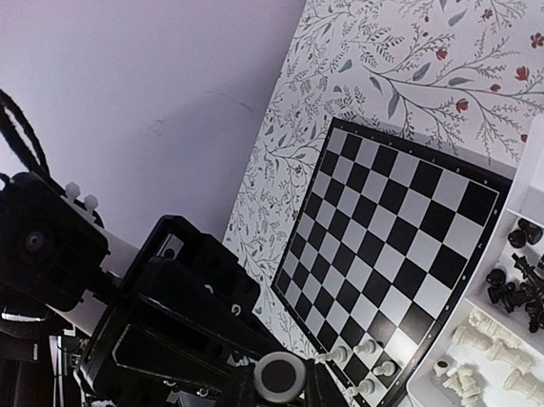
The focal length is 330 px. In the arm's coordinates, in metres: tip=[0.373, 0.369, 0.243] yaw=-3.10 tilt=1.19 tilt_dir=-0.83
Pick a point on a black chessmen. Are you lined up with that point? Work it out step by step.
Black chessmen: pixel (533, 231)
Going straight down, the gripper lands at: (506, 323)
Gap right in the image ≈ 0.031 m
Gap up in the image ≈ 0.067 m
Image right, in the arm's axes = (cos(yaw), sin(yaw)) = (cos(-3.10), sin(-3.10)) = (-0.999, -0.042)
Image up, in the arm's axes = (-sin(yaw), cos(yaw)) = (0.042, -0.999)
Move = gap right × image right + gap up × image up = 0.031 × (-0.999, -0.042) + 0.067 × (0.042, -0.999) = (-0.028, -0.068) m
Goal = tip + move = (0.373, 0.369) + (-0.028, -0.068) = (0.345, 0.301) m
Distance to move = √((-0.028)² + (-0.068)²) = 0.074 m
Lined up (within 0.02 m)? 0.074 ≥ 0.02, so no
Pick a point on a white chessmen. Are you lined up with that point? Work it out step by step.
White chessmen: pixel (498, 353)
Going straight down, the gripper lands at: (506, 323)
Gap right in the image ≈ -0.012 m
Gap up in the image ≈ -0.025 m
Image right, in the arm's axes = (cos(yaw), sin(yaw)) = (cos(-3.10), sin(-3.10)) = (-0.999, -0.042)
Image up, in the arm's axes = (-sin(yaw), cos(yaw)) = (0.042, -0.999)
Move = gap right × image right + gap up × image up = -0.012 × (-0.999, -0.042) + (-0.025) × (0.042, -0.999) = (0.011, 0.025) m
Goal = tip + move = (0.373, 0.369) + (0.011, 0.025) = (0.384, 0.394) m
Distance to move = √(0.011² + 0.025²) = 0.027 m
Lined up (within 0.02 m)? 0.027 ≥ 0.02, so no
